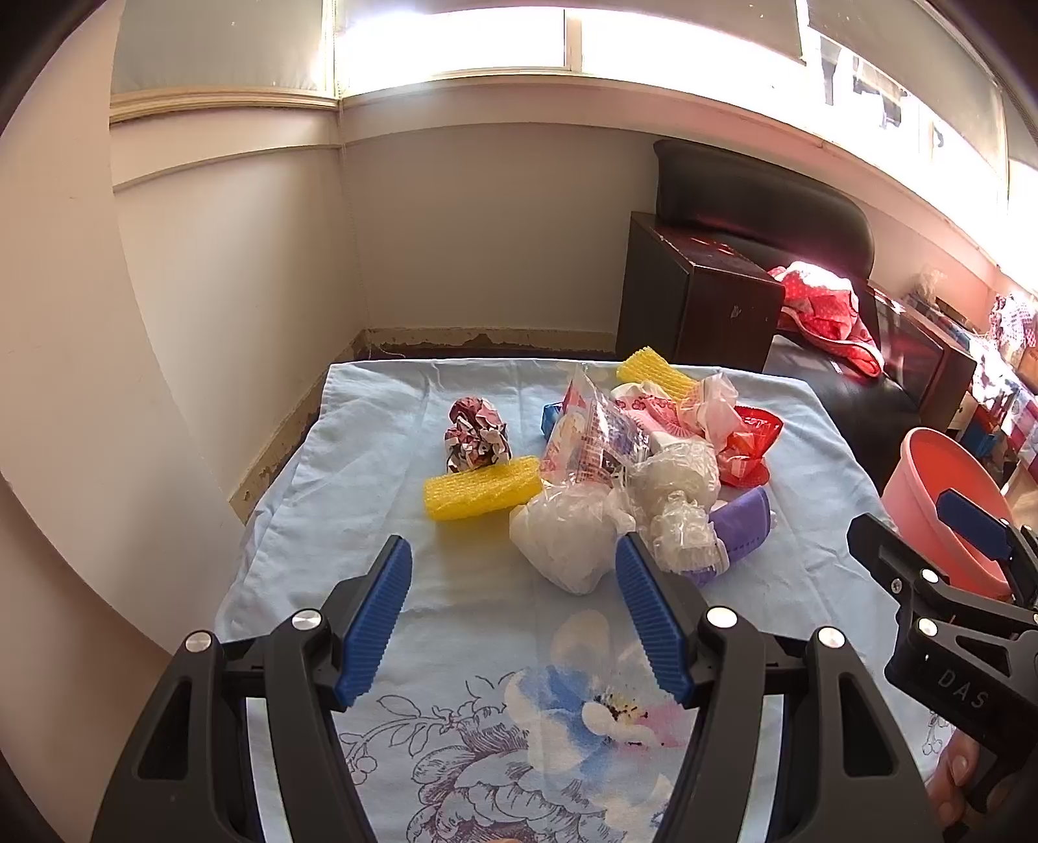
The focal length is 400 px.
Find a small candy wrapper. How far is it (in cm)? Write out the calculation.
Position in the image: (477, 434)
Opposite edges: (444, 437), (506, 427)
Size in pixels = sqrt((506 - 444)^2 + (437 - 427)^2) = 63 px
Real size ≈ 4.5 cm
Depth = focal length * real size / size in pixels = 400 * 4.5 / 63 = 28.6 cm
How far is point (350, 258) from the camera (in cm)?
122.5
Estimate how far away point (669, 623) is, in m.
0.074
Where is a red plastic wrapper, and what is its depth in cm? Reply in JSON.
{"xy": [744, 469], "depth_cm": 26.6}
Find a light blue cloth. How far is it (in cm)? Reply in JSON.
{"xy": [513, 709], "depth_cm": 16.3}
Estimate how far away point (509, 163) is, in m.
1.011
